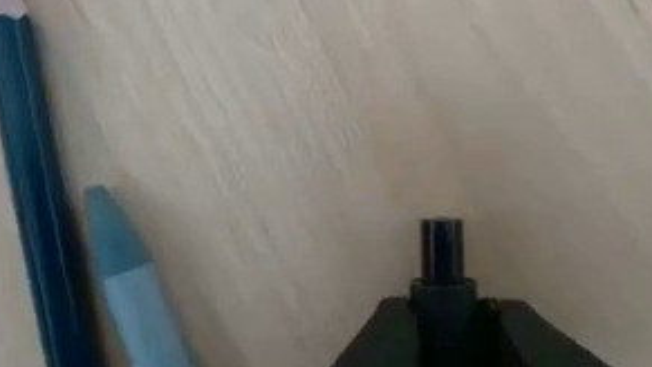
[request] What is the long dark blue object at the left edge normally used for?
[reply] Writing or drawing
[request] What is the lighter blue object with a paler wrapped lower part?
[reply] A crayon
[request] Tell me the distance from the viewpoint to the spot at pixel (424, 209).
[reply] around 0.104m
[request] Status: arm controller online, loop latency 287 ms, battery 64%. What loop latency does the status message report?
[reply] The reported loop latency is 287 ms.
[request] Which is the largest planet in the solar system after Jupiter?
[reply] Saturn
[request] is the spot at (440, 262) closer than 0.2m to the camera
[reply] yep
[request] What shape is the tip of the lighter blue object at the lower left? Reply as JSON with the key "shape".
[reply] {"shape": "cone"}
